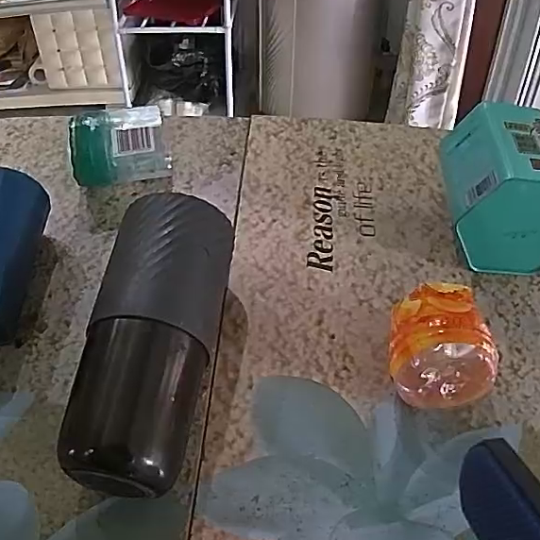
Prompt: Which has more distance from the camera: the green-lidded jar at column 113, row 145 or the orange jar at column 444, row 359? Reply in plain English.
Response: Seen from the camera, of the orange jar at column 444, row 359 and the green-lidded jar at column 113, row 145 the further one is the green-lidded jar.

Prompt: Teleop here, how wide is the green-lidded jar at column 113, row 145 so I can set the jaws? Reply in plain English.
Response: In reality, the green-lidded jar at column 113, row 145 is 7.6 cm wide.

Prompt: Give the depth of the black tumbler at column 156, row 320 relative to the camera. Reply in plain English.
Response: In this image, the depth of the black tumbler at column 156, row 320 is roughly 31.3 cm.

